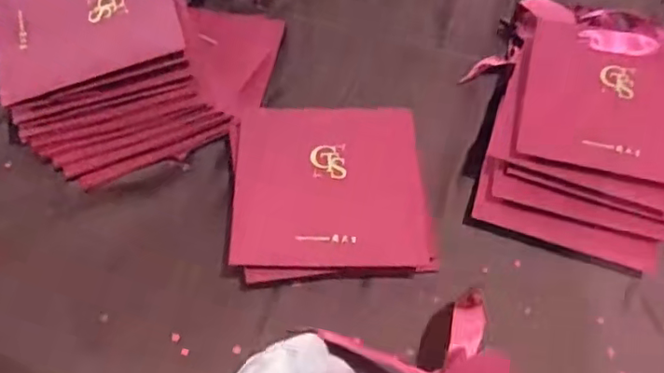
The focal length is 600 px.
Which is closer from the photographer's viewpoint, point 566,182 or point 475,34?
point 566,182

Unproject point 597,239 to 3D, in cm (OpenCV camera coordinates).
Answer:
(20.5, 4.1, 46.5)

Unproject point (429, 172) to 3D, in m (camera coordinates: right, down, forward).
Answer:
(0.082, -0.011, 0.507)

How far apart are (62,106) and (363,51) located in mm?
285

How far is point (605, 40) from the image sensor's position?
0.498m

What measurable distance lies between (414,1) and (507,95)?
7.21 inches

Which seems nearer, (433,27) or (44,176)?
(44,176)

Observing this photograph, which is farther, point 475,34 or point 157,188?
point 475,34

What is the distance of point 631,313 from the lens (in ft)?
1.470

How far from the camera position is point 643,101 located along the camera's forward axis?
47.6cm

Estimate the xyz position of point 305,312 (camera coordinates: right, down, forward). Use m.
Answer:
(-0.020, 0.093, 0.442)

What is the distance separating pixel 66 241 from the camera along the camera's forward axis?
0.471m

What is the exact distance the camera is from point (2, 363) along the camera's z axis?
442 mm

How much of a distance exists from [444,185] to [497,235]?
0.060 metres

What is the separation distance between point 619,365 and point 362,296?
0.187 meters

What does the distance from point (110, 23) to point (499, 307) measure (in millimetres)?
364

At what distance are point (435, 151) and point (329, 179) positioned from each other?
115mm

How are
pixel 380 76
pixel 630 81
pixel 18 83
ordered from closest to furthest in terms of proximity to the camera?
1. pixel 18 83
2. pixel 630 81
3. pixel 380 76

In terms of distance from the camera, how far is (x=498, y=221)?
18.63 inches

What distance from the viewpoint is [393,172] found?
1.518ft

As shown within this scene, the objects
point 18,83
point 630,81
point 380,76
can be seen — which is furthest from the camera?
point 380,76

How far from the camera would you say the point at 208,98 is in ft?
1.563

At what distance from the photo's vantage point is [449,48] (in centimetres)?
60.1
